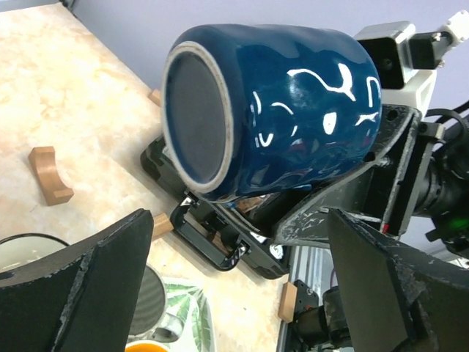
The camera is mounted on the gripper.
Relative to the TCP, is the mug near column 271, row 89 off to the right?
yes
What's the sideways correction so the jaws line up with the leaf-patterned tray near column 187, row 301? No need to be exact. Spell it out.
left by eight centimetres
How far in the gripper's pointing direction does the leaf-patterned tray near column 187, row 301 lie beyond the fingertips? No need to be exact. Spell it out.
eight centimetres
